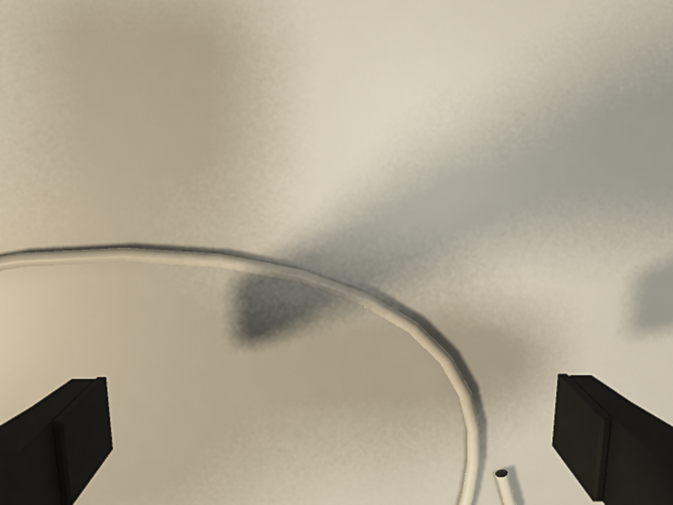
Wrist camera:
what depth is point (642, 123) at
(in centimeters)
Roughly 12.7 cm from the viewpoint.
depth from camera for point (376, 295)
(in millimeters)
I'd say 133 mm.
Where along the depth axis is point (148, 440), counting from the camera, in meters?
0.139 m from the camera.
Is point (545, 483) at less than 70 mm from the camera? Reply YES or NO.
NO
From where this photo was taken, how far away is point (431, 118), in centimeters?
Roughly 12.5 cm from the viewpoint.
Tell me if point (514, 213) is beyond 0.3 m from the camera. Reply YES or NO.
NO
